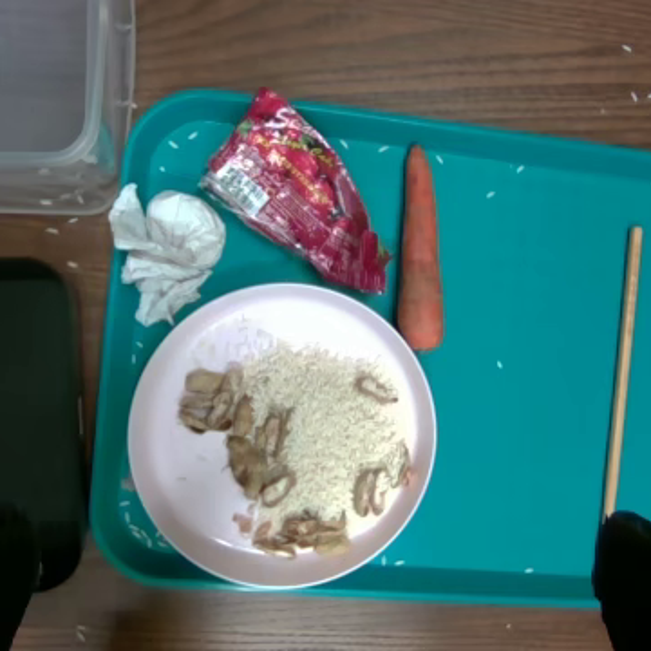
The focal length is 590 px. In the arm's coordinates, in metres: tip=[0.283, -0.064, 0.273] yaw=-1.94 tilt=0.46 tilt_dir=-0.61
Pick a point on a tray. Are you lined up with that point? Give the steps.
Tray: at (534, 235)
Spot straight below the gripper: (262, 378)
Error right in the picture ≈ 0.179 m
Error up in the picture ≈ 0.095 m
Picture right, in the arm's axes = (cos(yaw), sin(yaw)) = (cos(-1.94), sin(-1.94)) = (-0.361, -0.933)
Picture up, in the arm's axes = (-sin(yaw), cos(yaw)) = (0.933, -0.361)
Move = error right * picture right + error up * picture up = 0.179 * (-0.361, -0.933) + 0.095 * (0.933, -0.361) = (0.024, -0.201) m
Target = tip + move = (0.283, -0.064) + (0.024, -0.201) = (0.307, -0.265) m
Length of the move = sqrt(0.024^2 + (-0.201)^2) = 0.202 m
Lined up (within 0.02 m)? 0.202 >= 0.02, so no
